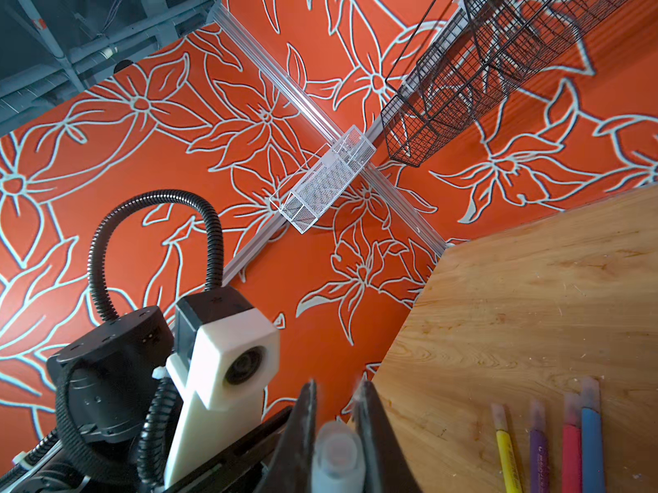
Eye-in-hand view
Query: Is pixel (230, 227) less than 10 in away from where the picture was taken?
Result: No.
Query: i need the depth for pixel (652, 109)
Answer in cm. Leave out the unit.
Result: 38.4
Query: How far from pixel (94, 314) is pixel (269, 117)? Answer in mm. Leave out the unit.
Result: 607
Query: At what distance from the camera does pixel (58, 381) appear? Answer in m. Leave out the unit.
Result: 0.172
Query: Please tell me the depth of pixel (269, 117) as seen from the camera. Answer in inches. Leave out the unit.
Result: 31.3
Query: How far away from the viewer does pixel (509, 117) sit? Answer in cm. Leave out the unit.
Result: 51.3
